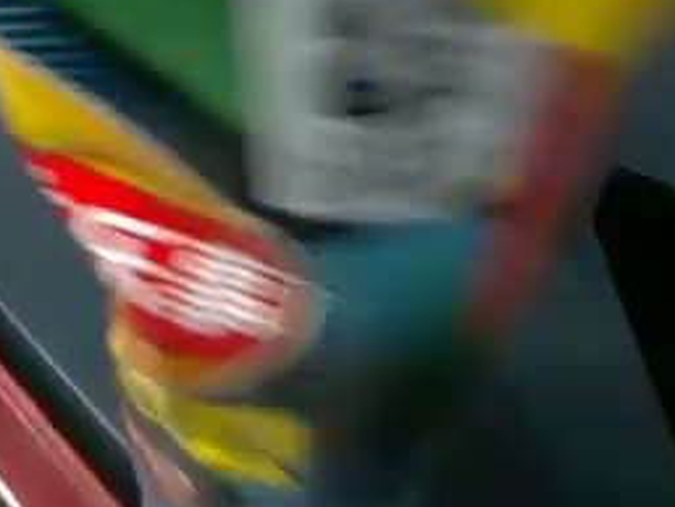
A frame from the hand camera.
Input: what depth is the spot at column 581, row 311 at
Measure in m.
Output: 0.249 m
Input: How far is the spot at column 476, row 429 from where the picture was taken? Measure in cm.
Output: 22.9 cm
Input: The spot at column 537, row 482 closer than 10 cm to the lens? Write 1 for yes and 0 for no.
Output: 0
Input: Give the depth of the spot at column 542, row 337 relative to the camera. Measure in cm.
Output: 24.4 cm
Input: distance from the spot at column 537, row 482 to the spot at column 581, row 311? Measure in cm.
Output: 5.1 cm
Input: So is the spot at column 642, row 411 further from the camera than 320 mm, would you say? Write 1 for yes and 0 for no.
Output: 0
